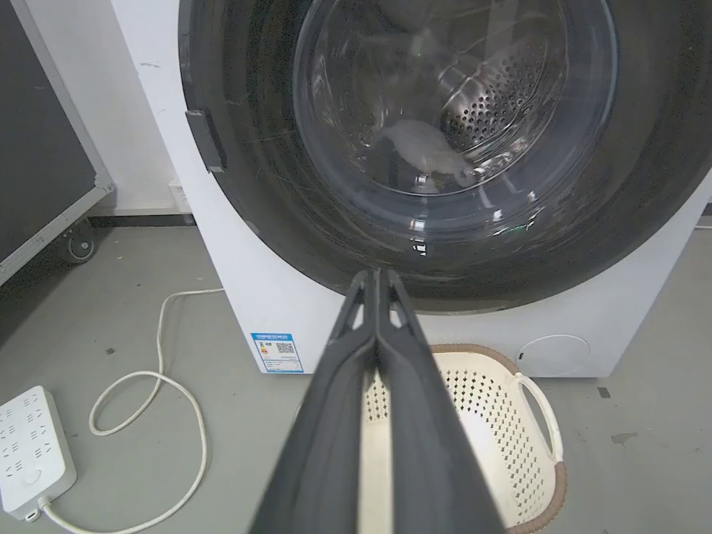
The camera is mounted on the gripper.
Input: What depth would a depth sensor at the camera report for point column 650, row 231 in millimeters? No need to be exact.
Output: 341 mm
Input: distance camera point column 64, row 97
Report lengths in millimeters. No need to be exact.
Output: 954 mm
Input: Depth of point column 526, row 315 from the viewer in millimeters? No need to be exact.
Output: 511 mm
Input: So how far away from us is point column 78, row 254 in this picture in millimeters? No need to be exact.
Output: 1083 mm
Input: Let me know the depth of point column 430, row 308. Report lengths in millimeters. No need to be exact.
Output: 465 mm
